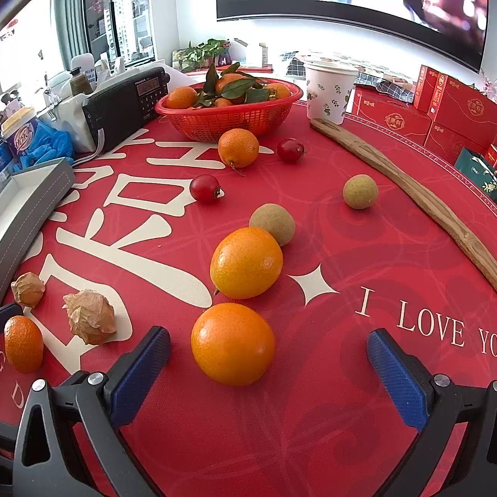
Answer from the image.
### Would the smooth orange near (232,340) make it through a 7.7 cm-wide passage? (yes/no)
yes

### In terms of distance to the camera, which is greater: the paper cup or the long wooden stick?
The paper cup is further.

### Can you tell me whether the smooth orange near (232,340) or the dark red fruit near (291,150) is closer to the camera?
The smooth orange is in front.

